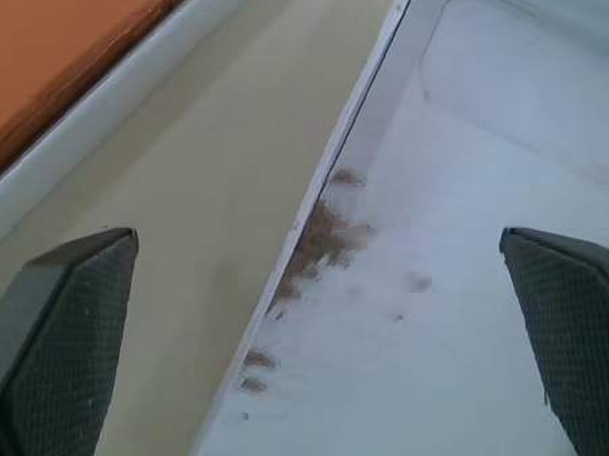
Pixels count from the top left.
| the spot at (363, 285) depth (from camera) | 6in |
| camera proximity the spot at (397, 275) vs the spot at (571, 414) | The spot at (571, 414) |
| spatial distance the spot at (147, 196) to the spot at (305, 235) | 2in |
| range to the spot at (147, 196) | 6in |
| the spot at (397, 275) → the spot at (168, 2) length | 4in |
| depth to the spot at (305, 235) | 6in |
